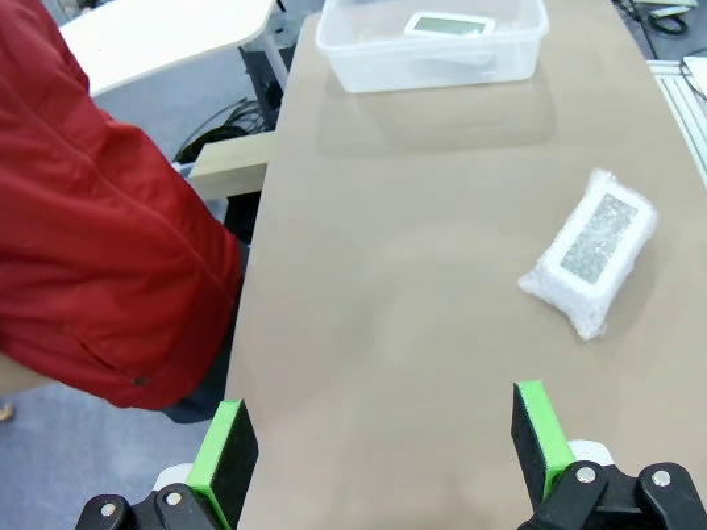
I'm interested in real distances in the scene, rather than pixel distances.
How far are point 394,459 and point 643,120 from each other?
55.4 centimetres

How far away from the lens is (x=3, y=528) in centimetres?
143.9

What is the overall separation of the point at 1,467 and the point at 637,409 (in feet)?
7.65

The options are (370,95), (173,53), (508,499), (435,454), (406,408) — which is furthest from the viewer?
(173,53)

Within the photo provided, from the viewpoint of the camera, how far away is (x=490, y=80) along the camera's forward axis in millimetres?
649

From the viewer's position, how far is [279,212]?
0.62 meters

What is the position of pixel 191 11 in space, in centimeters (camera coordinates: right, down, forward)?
(-41.7, -64.3, 105.1)

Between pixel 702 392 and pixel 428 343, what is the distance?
0.984 feet

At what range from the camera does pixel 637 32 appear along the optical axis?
1894 millimetres

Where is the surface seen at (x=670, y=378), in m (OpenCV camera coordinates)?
(0.322, 0.115, 0.403)

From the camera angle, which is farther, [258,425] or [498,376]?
[258,425]

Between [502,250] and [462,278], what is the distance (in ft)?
0.19

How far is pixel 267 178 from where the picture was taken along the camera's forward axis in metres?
0.66

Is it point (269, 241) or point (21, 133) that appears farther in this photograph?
point (269, 241)

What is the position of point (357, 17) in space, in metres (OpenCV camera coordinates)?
(0.003, -0.421, 0.741)

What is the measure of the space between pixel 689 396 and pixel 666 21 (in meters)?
2.46

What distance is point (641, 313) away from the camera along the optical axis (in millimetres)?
444

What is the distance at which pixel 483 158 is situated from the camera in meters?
0.59

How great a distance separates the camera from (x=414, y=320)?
0.50 m

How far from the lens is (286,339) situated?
1.728 ft

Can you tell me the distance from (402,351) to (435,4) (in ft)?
1.92

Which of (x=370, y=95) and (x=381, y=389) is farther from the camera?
(x=370, y=95)

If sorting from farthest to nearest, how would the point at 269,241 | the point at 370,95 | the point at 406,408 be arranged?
the point at 370,95 > the point at 269,241 > the point at 406,408
